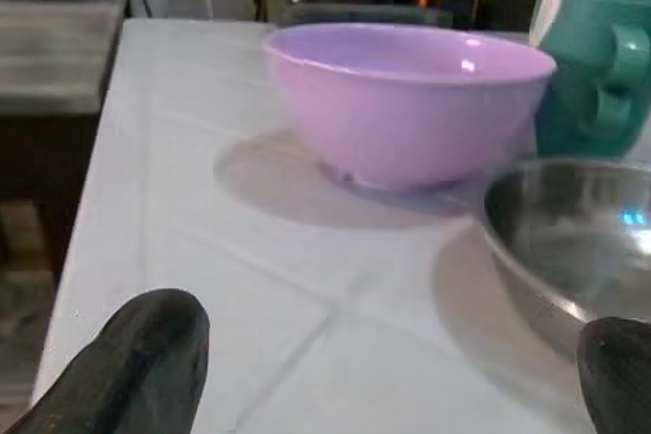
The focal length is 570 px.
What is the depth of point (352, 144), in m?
0.262
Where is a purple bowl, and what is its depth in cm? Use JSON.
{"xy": [403, 106], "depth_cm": 23.4}
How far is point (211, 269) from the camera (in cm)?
21.9
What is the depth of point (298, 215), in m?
0.263
